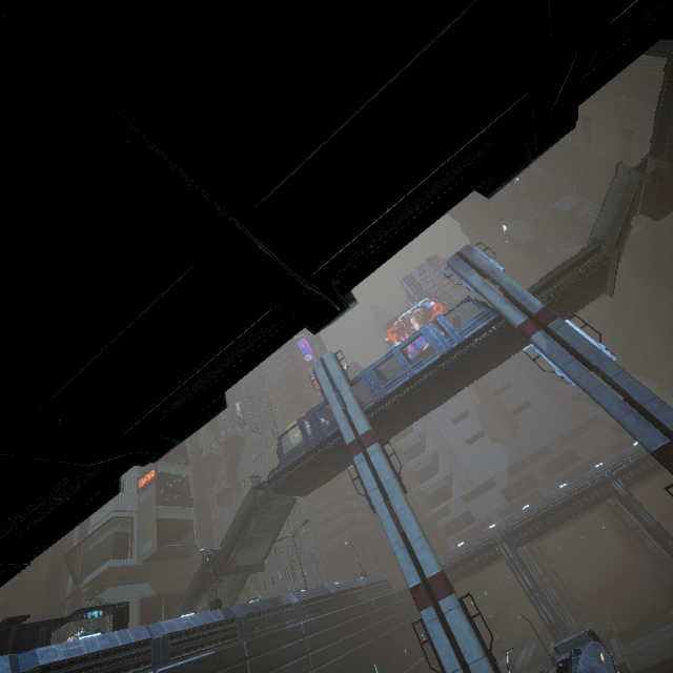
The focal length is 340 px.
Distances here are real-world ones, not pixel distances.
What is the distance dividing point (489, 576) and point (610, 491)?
170 ft

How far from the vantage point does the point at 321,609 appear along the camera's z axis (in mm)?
28922

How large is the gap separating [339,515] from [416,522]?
200 feet

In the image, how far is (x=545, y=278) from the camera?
2330 cm

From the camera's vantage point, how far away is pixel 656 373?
70.7 m

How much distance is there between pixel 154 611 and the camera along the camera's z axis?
3603 centimetres

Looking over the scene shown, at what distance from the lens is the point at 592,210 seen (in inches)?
2114

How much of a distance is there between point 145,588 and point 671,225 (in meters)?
77.8

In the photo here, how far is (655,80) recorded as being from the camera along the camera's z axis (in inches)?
1352

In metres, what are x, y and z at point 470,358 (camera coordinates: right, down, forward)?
(9.71, 1.56, 24.36)

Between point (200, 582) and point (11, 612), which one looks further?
point (11, 612)

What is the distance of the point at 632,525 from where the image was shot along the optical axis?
45.9m

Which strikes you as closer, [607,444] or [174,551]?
[174,551]

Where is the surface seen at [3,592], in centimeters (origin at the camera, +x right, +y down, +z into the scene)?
(-6812, 5241, 6888)

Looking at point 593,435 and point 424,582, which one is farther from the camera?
point 593,435

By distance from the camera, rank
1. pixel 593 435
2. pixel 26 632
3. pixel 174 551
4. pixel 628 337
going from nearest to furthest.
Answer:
pixel 26 632, pixel 174 551, pixel 628 337, pixel 593 435

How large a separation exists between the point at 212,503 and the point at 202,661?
43.9 metres

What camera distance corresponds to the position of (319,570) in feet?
172

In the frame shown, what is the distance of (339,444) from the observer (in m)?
26.5

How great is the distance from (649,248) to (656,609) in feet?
152

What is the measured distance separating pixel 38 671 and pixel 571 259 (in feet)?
116

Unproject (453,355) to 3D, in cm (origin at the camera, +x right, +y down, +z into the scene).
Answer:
(851, 141, 2442)

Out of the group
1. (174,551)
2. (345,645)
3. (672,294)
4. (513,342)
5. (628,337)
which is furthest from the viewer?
(628,337)
